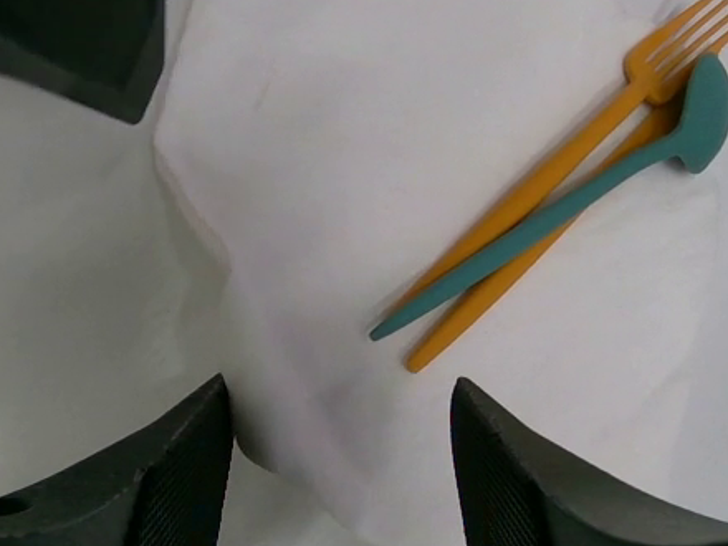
Relative to the jaws, the side-to-side position of the white paper napkin at (374, 71) is 0.009 m to the right.
Along the tool axis, the white paper napkin at (374, 71) sits beyond the tool tip by 0.096 m.
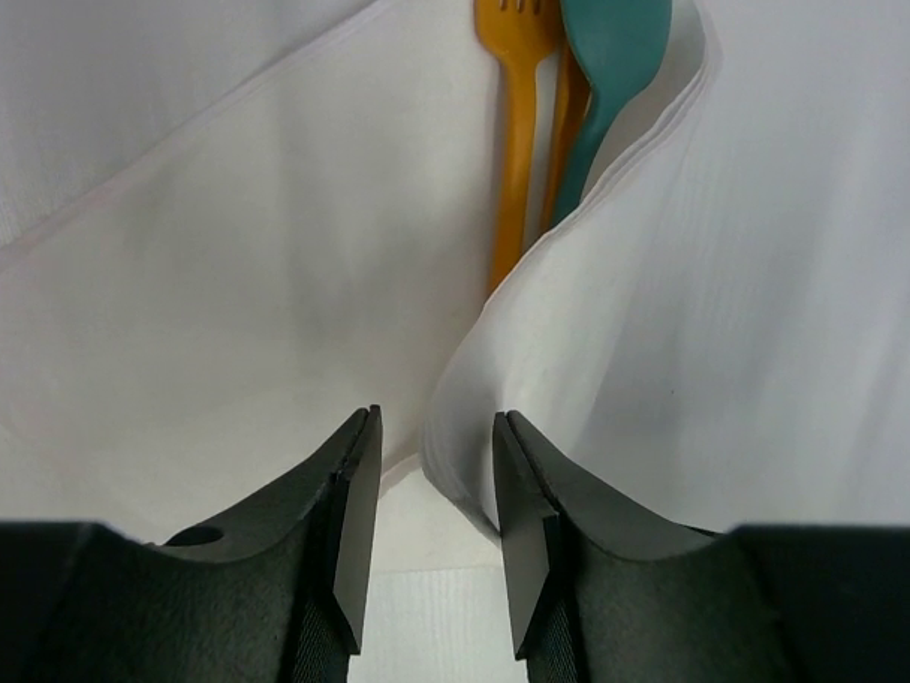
Relative to the jaws, the side-to-side position of the orange fork at (518, 24) is 0.021 m to the right.
Along the tool axis, the orange fork at (518, 24) sits beyond the tool tip by 0.076 m.
